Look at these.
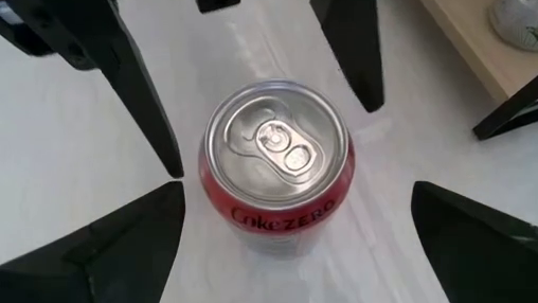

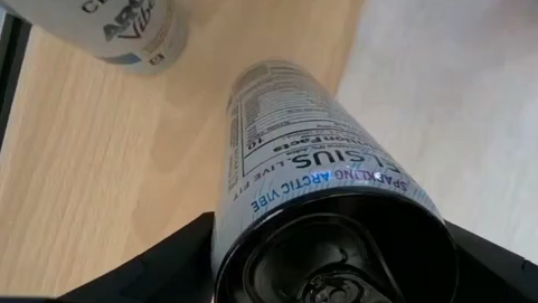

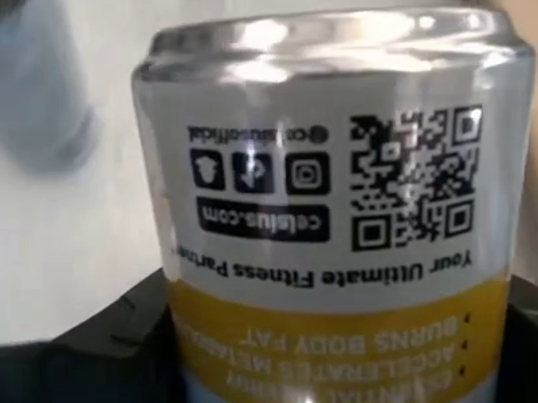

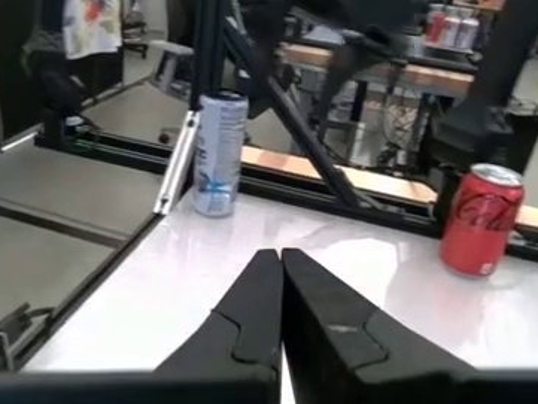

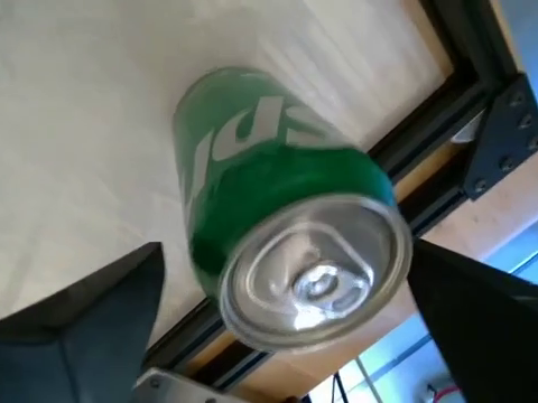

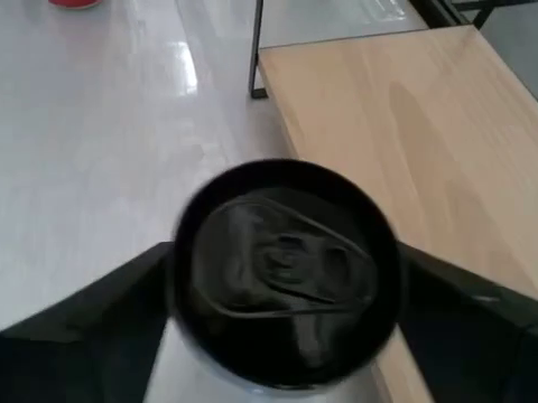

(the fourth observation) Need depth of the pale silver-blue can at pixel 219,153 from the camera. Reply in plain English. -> 589 mm, roughly.
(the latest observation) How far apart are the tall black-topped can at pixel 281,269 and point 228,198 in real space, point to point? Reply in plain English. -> It's about 26 mm.
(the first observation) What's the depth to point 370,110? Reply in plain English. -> It's about 139 mm away.
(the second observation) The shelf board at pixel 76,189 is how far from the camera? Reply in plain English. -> It's about 231 mm away.
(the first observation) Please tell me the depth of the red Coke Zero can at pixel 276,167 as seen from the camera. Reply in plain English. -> Looks like 124 mm.
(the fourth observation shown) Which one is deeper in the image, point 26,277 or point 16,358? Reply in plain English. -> Farther: point 26,277
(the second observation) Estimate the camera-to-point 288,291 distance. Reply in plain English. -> Somewhere near 78 mm.
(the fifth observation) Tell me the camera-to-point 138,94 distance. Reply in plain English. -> 175 mm.
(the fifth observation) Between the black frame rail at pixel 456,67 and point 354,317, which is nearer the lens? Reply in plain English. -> point 354,317
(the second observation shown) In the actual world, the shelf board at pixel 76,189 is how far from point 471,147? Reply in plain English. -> It's about 286 mm.
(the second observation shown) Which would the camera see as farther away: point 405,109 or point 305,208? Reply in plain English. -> Point 405,109 is farther.
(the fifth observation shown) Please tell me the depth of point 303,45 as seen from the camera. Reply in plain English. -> Approximately 185 mm.
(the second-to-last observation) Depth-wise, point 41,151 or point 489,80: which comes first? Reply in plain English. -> Point 41,151 is nearer.
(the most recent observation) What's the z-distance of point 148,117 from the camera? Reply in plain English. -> Its depth is about 245 mm.
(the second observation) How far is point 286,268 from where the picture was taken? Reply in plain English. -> Its depth is about 78 mm.
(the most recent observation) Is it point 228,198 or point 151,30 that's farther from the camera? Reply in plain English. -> Point 151,30 is the farther one.
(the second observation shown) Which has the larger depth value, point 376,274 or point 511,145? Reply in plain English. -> Point 511,145, it's more distant.
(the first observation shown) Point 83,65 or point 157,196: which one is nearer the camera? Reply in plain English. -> Point 157,196 is the nearer one.
